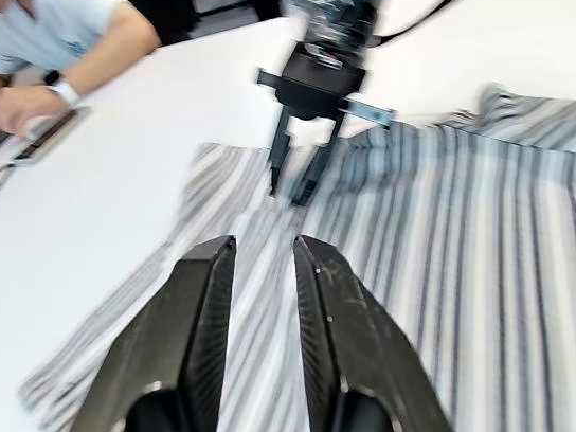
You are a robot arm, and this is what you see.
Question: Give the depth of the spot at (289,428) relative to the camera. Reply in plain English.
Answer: The spot at (289,428) sits about 6.6 inches away.

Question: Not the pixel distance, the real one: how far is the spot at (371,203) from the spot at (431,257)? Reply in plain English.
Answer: Straight line: 2.5 inches.

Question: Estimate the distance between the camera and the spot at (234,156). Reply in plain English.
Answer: 14.0 inches.

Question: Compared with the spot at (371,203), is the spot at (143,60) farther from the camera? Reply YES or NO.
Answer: YES

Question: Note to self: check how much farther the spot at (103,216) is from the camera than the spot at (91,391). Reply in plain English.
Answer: Close to 11.7 inches.

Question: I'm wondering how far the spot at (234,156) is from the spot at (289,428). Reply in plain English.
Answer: Somewhere around 10.5 inches.

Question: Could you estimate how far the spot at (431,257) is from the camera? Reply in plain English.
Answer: Maybe 8.3 inches.

